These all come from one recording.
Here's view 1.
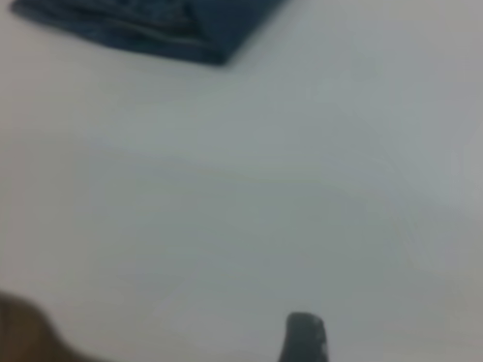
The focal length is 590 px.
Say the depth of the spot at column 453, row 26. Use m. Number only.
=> 0.560
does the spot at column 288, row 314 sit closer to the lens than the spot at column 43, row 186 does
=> Yes
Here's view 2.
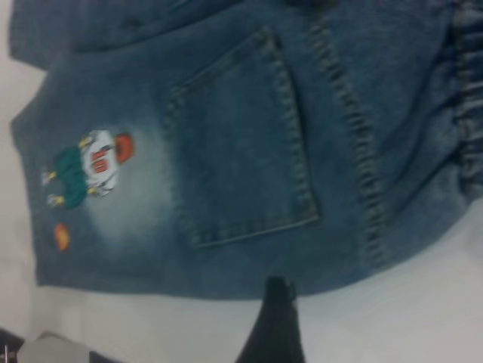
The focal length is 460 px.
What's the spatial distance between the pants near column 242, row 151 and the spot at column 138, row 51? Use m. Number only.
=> 0.131
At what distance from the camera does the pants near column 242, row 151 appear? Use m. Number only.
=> 0.313
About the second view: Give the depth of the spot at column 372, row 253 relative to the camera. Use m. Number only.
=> 0.254
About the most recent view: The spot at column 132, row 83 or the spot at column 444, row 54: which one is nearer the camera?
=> spot at column 444, row 54
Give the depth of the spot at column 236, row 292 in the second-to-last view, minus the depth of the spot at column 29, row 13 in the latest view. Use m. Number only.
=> -0.075
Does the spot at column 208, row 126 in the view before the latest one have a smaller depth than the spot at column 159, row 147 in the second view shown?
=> No
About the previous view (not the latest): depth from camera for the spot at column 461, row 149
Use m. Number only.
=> 0.486
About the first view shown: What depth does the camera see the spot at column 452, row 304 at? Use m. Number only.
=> 0.418
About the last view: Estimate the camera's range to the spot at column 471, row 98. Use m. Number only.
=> 0.220
